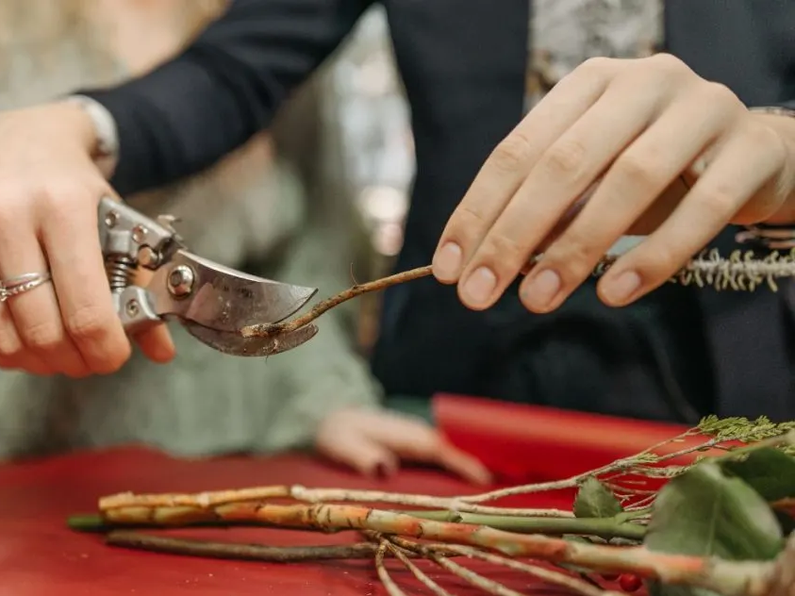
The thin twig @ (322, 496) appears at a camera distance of 42.4 cm.
